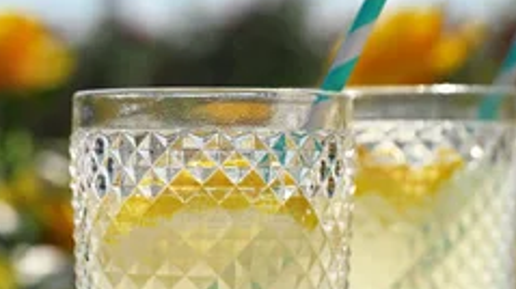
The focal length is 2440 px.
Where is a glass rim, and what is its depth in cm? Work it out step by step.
Location: (208, 93)
Endpoints: (74, 93), (348, 95)
Size in pixels = √((348 − 74)² + (95 − 93)²) = 274 px
Physical size ≈ 7.6 cm
Depth = focal length × physical size ÷ size in pixels = 2440 × 7.6 ÷ 274 = 67.7 cm
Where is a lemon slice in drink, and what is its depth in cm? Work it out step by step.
Location: (212, 199)
Endpoints: (119, 208), (301, 193)
Size in pixels = √((301 − 119)² + (208 − 193)²) = 183 px
Physical size ≈ 5.0 cm
Depth = focal length × physical size ÷ size in pixels = 2440 × 5.0 ÷ 183 = 66.7 cm
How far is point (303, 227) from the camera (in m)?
0.680
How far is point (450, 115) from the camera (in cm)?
80.3
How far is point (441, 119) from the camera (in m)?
0.803
